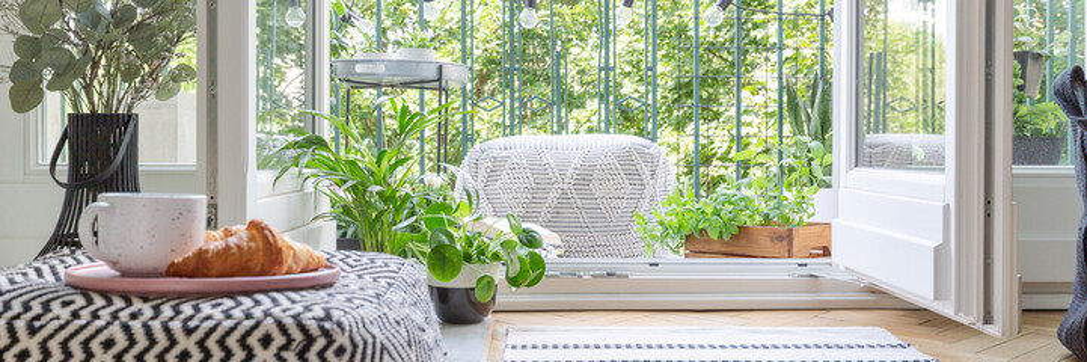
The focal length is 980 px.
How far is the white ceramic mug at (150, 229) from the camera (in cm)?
90.9
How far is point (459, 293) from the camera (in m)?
2.242
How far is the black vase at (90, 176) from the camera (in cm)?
201.6
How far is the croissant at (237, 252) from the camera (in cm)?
91.3
